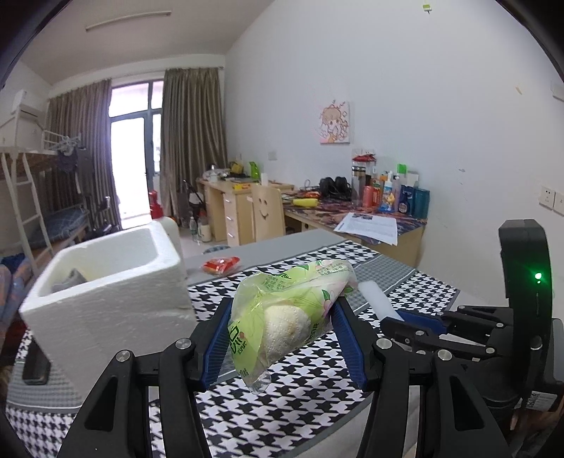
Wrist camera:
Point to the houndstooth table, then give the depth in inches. [302, 398], 8 inches
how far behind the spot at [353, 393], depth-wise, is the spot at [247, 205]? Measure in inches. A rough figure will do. 60 inches
